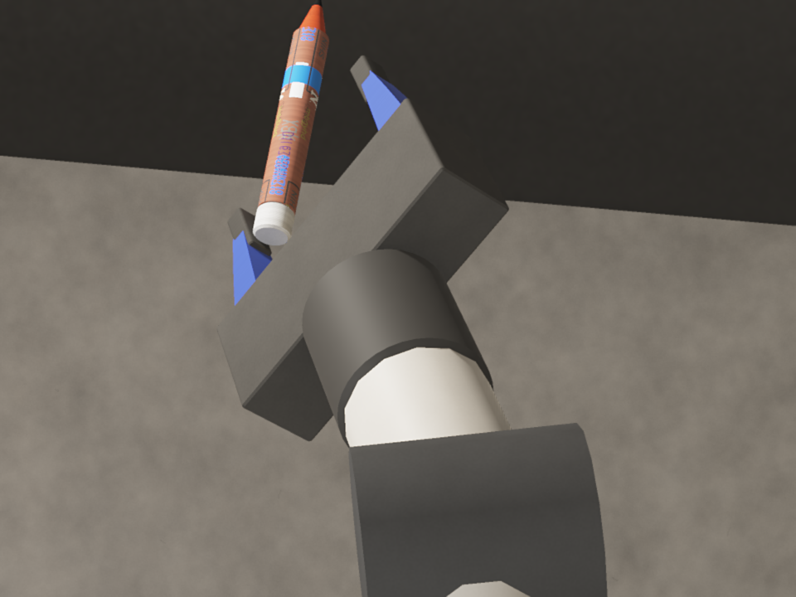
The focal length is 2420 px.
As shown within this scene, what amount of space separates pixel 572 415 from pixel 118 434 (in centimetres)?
37.4

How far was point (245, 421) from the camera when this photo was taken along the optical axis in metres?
1.995

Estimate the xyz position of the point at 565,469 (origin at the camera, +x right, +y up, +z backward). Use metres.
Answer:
(0.050, -0.051, -0.723)

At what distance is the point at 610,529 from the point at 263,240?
110.5 centimetres

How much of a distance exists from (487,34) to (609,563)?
0.698 meters

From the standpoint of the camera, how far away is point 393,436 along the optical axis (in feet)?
2.496

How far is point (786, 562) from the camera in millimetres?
2002

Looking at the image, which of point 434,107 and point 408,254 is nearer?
point 408,254

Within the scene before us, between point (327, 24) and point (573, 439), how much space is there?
728 mm

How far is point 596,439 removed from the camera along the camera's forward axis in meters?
2.006

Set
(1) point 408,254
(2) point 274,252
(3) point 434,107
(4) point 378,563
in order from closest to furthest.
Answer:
(4) point 378,563 < (1) point 408,254 < (3) point 434,107 < (2) point 274,252

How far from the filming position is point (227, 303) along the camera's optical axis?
200.5cm

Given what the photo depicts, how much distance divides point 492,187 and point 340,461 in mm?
1162

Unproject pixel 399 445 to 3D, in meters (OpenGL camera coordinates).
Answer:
(0.000, -0.045, -0.741)

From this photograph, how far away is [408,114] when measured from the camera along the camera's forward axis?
0.861 meters

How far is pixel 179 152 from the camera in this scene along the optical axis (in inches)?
75.52

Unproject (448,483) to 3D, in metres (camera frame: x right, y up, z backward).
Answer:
(0.015, -0.055, -0.720)

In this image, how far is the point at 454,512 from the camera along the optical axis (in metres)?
0.715

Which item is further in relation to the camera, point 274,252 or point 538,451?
point 274,252

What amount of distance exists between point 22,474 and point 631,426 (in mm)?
502

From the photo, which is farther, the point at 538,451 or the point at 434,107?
the point at 434,107

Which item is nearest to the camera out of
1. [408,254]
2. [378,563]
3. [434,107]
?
[378,563]

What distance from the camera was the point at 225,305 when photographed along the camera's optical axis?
2.004 metres
